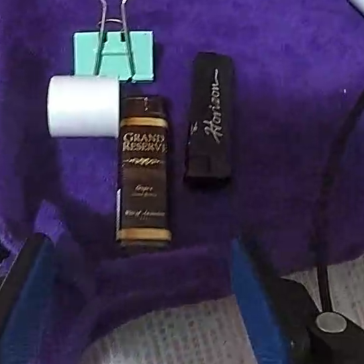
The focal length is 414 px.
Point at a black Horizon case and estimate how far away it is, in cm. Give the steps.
Position in the image: (210, 120)
Edge pixels: (189, 119), (231, 122)
Span in the image = sqrt((231 - 189)^2 + (122 - 119)^2) = 42 px
Actual span ≈ 2.1 cm
Distance from the camera = focal length * actual span / span in the image = 414 * 2.1 / 42 = 20.7 cm
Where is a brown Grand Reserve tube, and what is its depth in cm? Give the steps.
Position in the image: (144, 173)
Edge pixels: (118, 172), (168, 172)
Span in the image = 168 - 118 = 50 px
Actual span ≈ 2.1 cm
Distance from the camera = focal length * actual span / span in the image = 414 * 2.1 / 50 = 17.4 cm
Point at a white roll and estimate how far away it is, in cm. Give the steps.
Position in the image: (82, 107)
Edge pixels: (47, 107), (119, 107)
Span in the image = 119 - 47 = 72 px
Actual span ≈ 3.2 cm
Distance from the camera = focal length * actual span / span in the image = 414 * 3.2 / 72 = 18.4 cm
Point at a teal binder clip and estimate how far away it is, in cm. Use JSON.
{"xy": [114, 53], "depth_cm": 21.1}
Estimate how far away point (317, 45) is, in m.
0.25
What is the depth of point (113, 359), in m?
0.15
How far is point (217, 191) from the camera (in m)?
0.18
